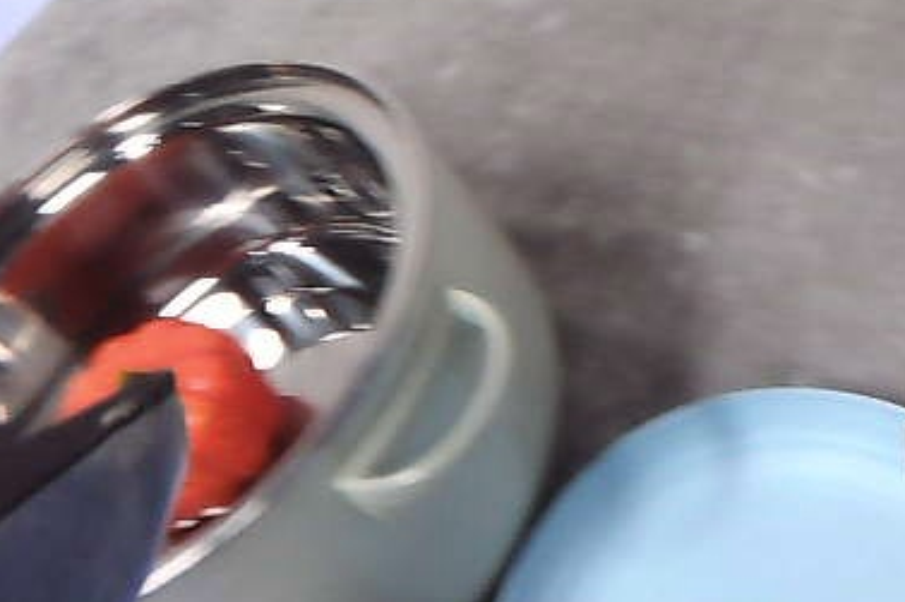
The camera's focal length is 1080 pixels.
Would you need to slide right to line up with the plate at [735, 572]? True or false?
true
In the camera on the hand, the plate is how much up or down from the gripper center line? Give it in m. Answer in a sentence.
In gripper coordinates, the vertical delta from the gripper's pointing axis to the plate is 0.187 m down.
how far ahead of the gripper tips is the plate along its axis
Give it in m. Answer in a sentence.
The axial distance from the jaws to the plate is 0.188 m.
